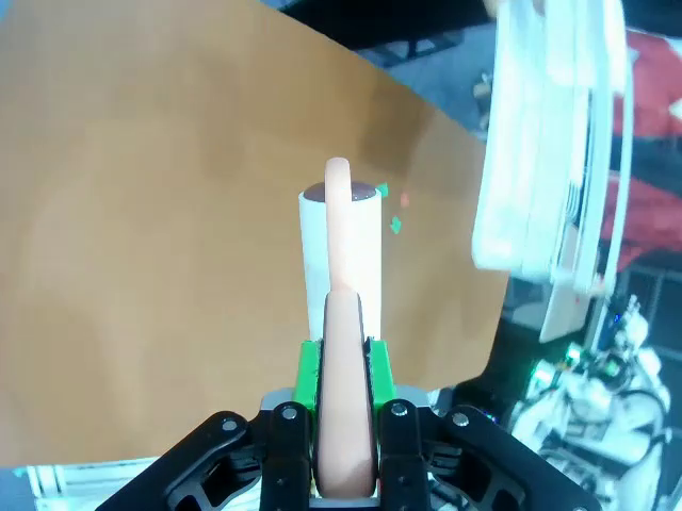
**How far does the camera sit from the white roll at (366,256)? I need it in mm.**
192 mm

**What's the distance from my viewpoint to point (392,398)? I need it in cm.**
11.3 cm

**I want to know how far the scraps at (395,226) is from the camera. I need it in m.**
0.653 m

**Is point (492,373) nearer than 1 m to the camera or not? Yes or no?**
No

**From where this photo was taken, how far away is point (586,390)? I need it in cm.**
157.8 cm

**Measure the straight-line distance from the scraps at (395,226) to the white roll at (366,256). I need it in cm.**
47.2 cm

